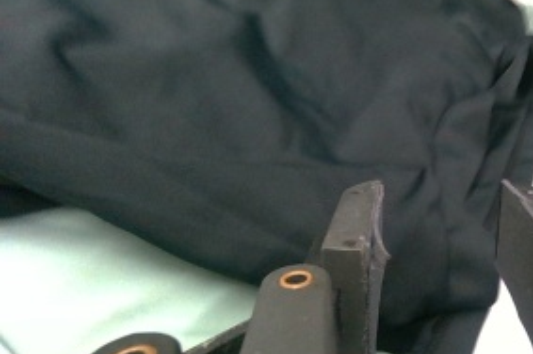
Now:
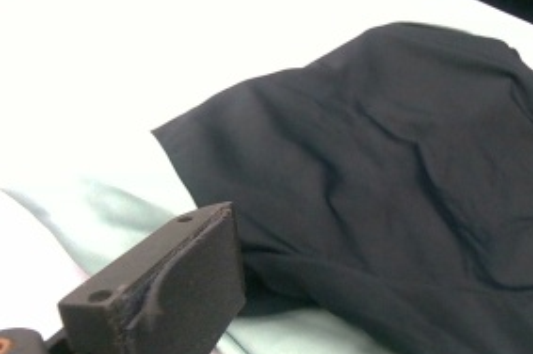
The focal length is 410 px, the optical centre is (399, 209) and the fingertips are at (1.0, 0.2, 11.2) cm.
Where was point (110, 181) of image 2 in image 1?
out of view
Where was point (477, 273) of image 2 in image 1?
[308, 148]
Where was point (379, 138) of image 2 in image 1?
[197, 3]
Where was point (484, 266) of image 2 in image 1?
[325, 142]
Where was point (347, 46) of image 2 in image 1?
out of view
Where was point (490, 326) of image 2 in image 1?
[309, 205]
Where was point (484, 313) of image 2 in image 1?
[306, 190]
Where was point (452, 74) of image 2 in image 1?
out of view
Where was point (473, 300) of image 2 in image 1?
[292, 176]
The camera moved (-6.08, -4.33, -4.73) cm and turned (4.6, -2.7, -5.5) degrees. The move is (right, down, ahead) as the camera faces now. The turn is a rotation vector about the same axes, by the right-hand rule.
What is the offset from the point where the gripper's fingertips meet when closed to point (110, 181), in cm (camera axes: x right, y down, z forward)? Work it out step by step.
In image 1: out of view, so can't triangulate
Estimated depth ~ 17.3 cm
Right of the camera = (x - centre x) * depth / focal length = (110 - 399) * 17.3 / 410 = -12.2 cm
Down from the camera = (y - centre y) * depth / focal length = (181 - 209) * 17.3 / 410 = -1.2 cm
From the fingertips = (right, down, depth) - fingertips = (-12.2, -1.2, 17.3) - (1.0, 0.2, 11.2) = (-13.2, -1.4, 6.1) cm
If I closed now, would that point be between the fingertips? no
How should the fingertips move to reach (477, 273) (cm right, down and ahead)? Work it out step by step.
In image 1: (308, 148)
Lens distortion: small
Corrected for the turn = (308, 148) rotated by (-4.6, 2.7, 5.5) degrees = (333, 174)
Shift in x = 333 - 477 = -144 px
Pixels from centre = 333 - 399 = -66 px
Depth = (focal length * move right - pixels from centre * move ahead) / shift = (410 * (-6.08) - (-66) * (-4.73)) / (-144) = (-2492.8 - 312.18) / (-144) = -2804.98 / (-144) = 19.5 cm
Right of the camera = (x - centre x) * depth / focal length = (477 - 399) * 19.5 / 410 = 3.7 cm
Down from the camera = (y - centre y) * depth / focal length = (273 - 209) * 19.5 / 410 = 3.0 cm
From the fingertips = (right, down, depth) - fingertips = (3.7, 3.0, 19.5) - (1.0, 0.2, 11.2) = (2.7, 2.8, 8.3) cm
If I closed now, would that point be between the fingertips? no
